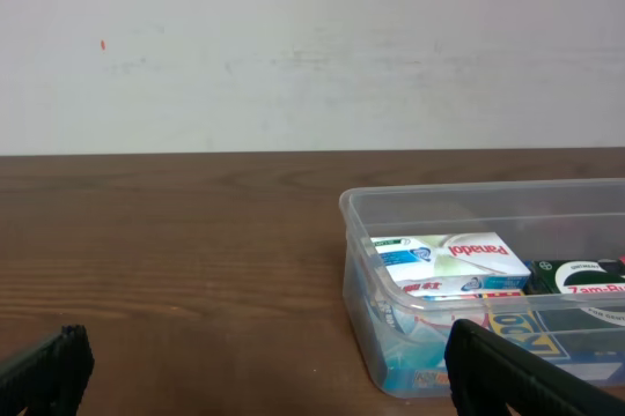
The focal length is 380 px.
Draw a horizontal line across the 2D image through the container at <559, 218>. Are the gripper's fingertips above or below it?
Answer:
In the 2D image, the gripper's fingertips are below the container at <559, 218>.
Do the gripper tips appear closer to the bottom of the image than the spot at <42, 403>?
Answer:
No.
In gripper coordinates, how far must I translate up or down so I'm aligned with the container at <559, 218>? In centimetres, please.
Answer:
It's 7.9 centimetres down in the gripper's frame.
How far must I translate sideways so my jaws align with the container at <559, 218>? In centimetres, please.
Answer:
Estimate: 26.3 centimetres right.
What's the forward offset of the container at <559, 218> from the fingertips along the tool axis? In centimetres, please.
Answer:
Roughly 21.8 centimetres ahead of the tips.
